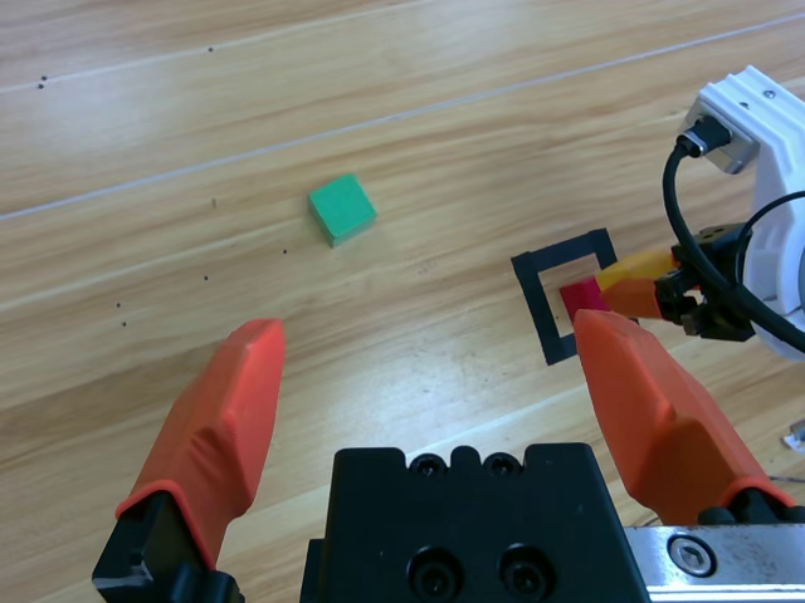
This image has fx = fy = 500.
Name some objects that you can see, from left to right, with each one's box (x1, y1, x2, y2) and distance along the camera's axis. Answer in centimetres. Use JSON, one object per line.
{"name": "green cube", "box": [309, 175, 376, 247], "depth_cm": 38.6}
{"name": "black square tape outline", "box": [511, 229, 618, 366], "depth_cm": 45.2}

